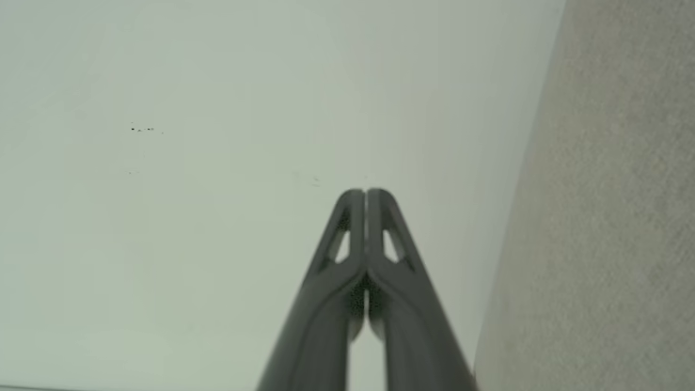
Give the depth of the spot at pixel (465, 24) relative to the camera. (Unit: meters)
0.517 meters.
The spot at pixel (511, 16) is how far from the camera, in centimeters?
51.0 centimeters.
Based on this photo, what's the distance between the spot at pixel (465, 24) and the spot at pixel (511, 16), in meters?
0.052 meters.
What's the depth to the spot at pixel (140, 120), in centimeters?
58.7 centimeters.
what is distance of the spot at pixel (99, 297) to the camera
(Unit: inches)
29.1 inches.
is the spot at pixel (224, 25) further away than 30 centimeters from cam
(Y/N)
Y.
